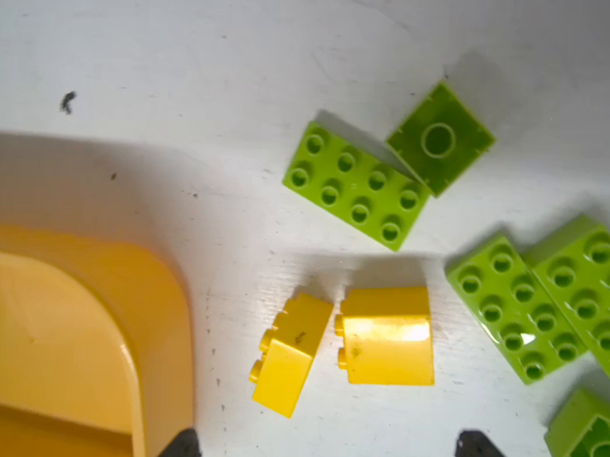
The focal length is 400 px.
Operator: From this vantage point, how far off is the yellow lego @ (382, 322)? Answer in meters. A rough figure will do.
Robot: Estimated at 0.17 meters.
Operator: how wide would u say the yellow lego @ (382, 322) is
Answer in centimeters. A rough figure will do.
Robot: 4 centimeters
